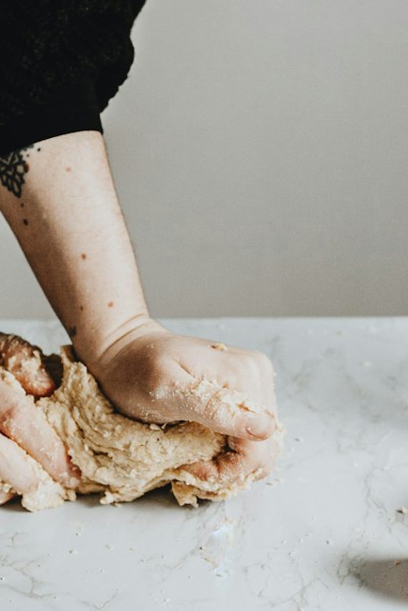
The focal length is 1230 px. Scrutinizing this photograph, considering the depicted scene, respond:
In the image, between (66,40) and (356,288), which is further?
(356,288)

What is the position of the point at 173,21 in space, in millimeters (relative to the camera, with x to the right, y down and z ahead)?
(-42, -393, 1686)

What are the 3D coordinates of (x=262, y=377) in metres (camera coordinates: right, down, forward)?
(0.04, 0.05, 0.84)

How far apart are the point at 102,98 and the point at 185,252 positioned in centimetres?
87

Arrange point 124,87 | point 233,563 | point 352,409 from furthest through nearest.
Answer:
1. point 124,87
2. point 352,409
3. point 233,563

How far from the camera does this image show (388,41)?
169cm

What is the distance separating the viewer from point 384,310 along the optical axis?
1909 millimetres

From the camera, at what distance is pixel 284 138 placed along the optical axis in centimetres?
177

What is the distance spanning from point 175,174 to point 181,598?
1118 mm

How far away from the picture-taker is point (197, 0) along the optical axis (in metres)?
1.67

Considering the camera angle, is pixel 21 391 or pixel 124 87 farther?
pixel 124 87

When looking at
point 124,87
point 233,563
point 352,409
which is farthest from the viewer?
point 124,87

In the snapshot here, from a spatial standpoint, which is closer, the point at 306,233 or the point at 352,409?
the point at 352,409

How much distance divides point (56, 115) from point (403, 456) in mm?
351

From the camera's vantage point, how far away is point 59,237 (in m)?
0.90

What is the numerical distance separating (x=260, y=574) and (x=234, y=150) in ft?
3.58

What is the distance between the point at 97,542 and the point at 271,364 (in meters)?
0.20

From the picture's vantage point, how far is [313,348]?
999 millimetres

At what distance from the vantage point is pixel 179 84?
1.73 metres

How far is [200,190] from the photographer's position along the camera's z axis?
1812mm

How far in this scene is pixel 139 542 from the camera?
796mm

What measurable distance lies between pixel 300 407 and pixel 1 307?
1.07 m

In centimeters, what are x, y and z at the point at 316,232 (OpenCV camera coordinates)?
(17, -11, 184)
